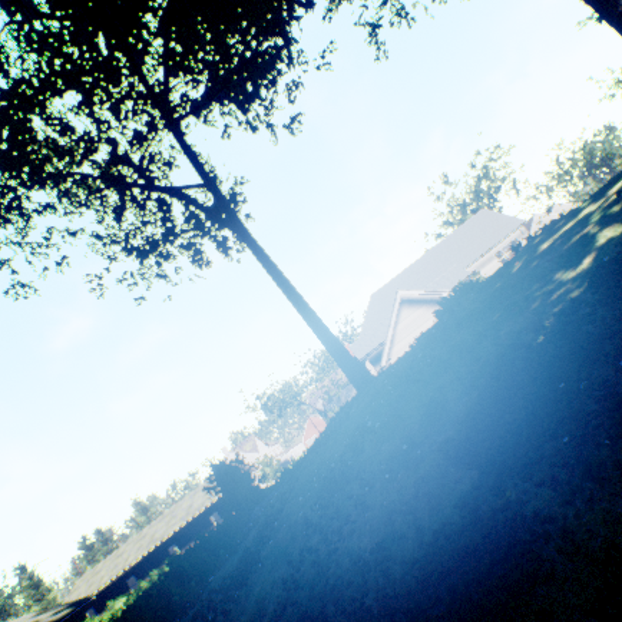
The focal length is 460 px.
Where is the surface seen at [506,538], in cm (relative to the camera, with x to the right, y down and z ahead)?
(172, 200, 386)

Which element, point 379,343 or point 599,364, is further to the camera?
point 379,343

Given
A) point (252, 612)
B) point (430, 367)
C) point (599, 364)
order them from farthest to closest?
point (430, 367), point (252, 612), point (599, 364)

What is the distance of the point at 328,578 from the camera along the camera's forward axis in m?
5.78

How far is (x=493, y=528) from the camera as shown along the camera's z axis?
4.07m

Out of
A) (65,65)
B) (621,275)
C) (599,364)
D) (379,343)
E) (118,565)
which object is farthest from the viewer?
(118,565)

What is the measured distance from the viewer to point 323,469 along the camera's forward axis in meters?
9.81

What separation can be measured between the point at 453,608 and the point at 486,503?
1.07 m

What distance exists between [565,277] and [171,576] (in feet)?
62.6

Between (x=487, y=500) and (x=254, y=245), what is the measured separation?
1527 centimetres

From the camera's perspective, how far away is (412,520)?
5220mm

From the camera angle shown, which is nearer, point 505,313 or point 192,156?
point 505,313

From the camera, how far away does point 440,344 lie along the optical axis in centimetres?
888

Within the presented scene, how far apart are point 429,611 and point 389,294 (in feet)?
148

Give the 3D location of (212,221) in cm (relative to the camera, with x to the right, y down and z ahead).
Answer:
(-428, -391, 2073)

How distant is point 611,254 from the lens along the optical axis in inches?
231

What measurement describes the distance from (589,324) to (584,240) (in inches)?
89.8

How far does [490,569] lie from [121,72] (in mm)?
18403

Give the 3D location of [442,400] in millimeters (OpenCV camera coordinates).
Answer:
(2025, 1385, 6884)

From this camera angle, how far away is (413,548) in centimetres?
481

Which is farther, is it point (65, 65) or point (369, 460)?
point (65, 65)

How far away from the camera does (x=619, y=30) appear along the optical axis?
11949 millimetres

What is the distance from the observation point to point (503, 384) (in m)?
5.59
